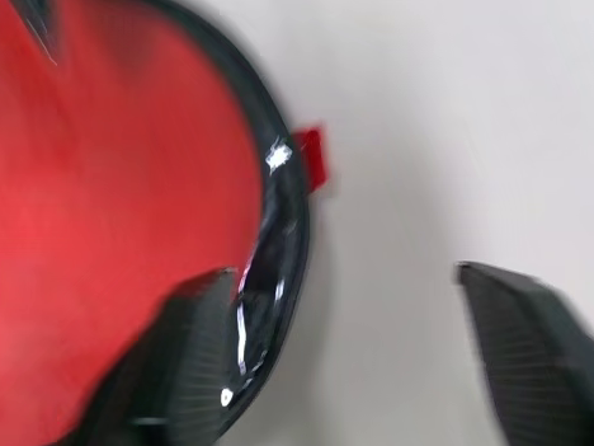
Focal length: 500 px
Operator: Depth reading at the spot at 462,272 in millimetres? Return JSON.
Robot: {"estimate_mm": 107}
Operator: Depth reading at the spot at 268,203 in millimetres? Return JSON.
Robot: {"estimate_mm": 158}
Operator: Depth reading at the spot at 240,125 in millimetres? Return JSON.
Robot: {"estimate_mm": 167}
